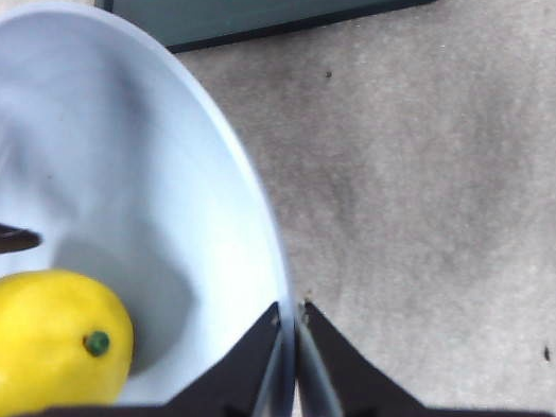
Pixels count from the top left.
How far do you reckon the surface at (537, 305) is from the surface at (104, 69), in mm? Roughly 189 mm.
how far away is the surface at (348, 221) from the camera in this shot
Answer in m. Roughly 0.242 m.
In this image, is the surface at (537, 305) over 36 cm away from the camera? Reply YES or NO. NO.
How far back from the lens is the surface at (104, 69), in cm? Roughly 17.0 cm.
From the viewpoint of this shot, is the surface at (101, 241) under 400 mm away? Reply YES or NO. YES.
